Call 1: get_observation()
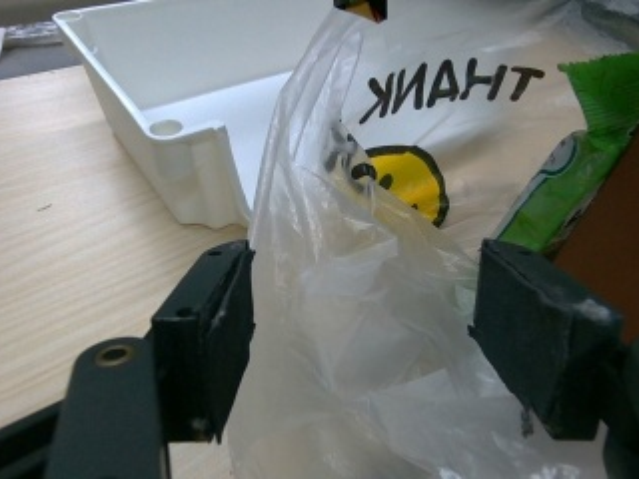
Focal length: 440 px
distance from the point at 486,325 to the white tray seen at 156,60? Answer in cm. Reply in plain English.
Looks like 35 cm.
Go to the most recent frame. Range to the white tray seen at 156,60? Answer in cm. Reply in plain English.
The white tray seen at 156,60 sits about 35 cm away.
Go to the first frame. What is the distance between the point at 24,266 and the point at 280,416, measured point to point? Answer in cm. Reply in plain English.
Best guess: 17 cm.
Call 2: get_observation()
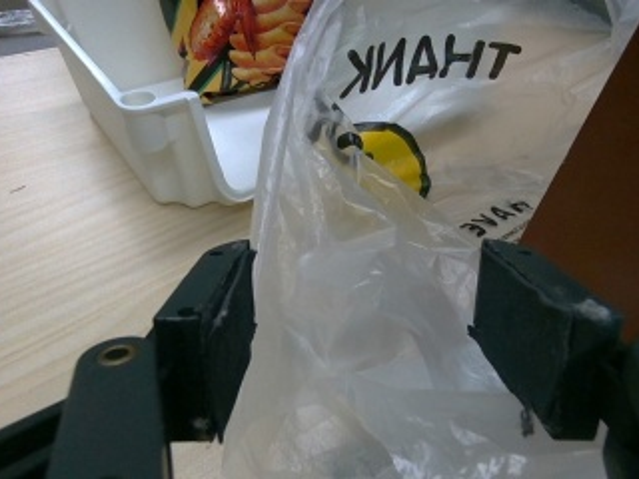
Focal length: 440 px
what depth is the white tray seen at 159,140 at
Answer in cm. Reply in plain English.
It's 21 cm away.
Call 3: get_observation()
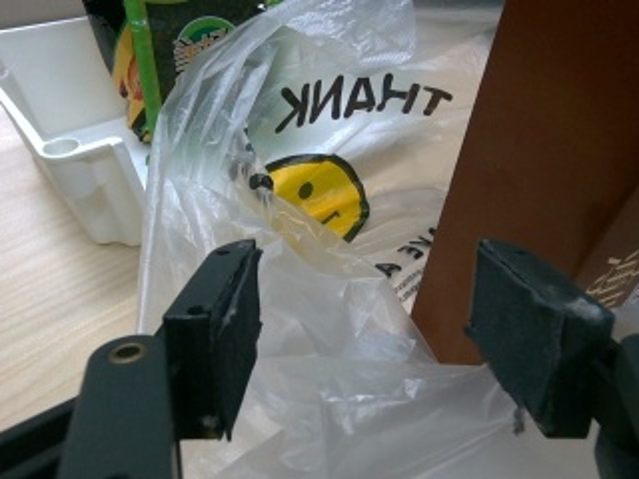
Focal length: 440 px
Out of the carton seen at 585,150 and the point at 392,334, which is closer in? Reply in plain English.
The carton seen at 585,150 is closer to the camera.
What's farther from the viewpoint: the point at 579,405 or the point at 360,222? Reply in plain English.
The point at 360,222.
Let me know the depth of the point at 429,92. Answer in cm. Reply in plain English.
It's 27 cm away.
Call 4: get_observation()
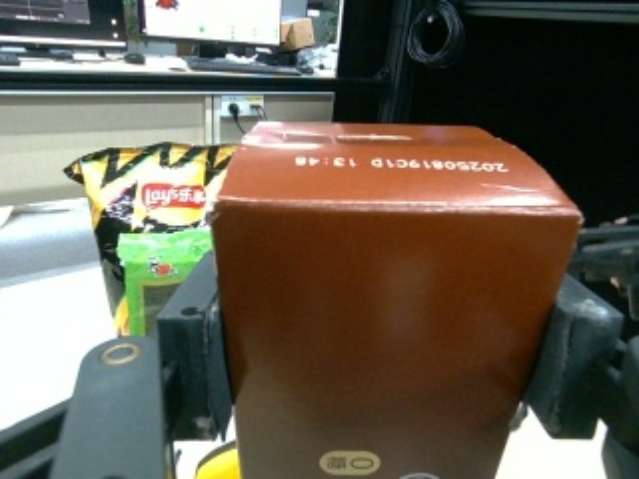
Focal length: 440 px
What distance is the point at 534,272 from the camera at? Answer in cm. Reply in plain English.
Depth: 7 cm.
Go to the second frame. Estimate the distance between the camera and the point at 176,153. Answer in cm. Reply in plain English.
Depth: 23 cm.
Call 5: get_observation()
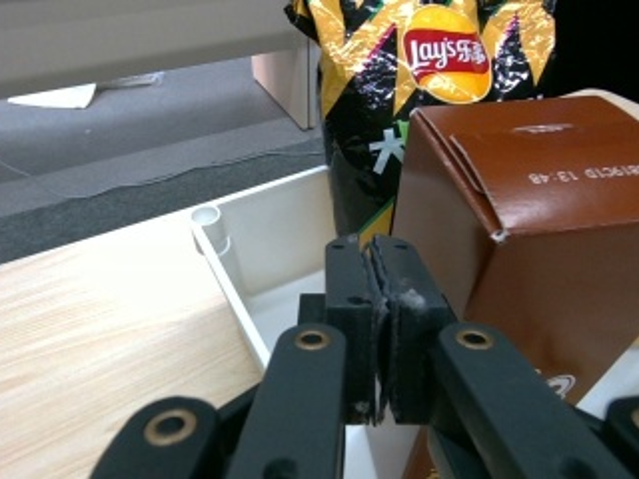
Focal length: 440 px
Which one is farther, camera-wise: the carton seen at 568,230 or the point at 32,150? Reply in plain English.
The farther one is the point at 32,150.
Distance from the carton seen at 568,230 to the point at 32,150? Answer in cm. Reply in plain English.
Around 189 cm, point to point.
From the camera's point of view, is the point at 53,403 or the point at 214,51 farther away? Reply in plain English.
The more distant is the point at 214,51.
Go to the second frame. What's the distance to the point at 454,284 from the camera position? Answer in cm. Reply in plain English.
That's 16 cm.
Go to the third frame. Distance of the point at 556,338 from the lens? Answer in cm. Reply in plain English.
7 cm, roughly.
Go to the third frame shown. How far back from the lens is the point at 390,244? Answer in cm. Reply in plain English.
29 cm.
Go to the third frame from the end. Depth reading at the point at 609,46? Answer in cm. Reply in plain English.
The depth is 8 cm.
